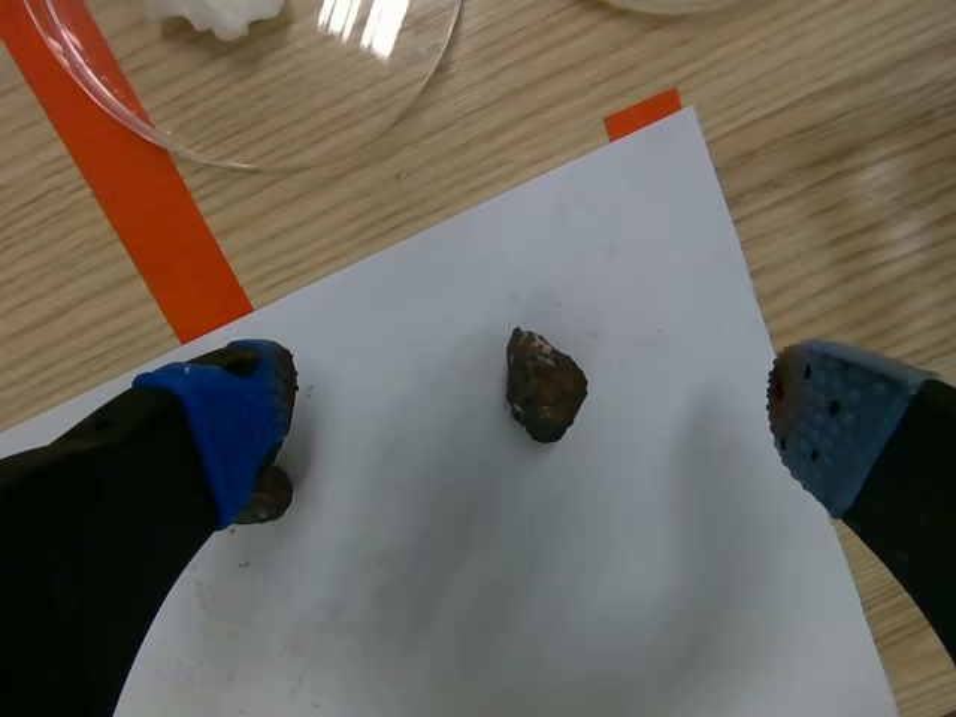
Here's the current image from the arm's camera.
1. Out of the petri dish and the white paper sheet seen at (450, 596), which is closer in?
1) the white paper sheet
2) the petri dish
2
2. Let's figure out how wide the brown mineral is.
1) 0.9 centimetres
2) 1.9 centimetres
2
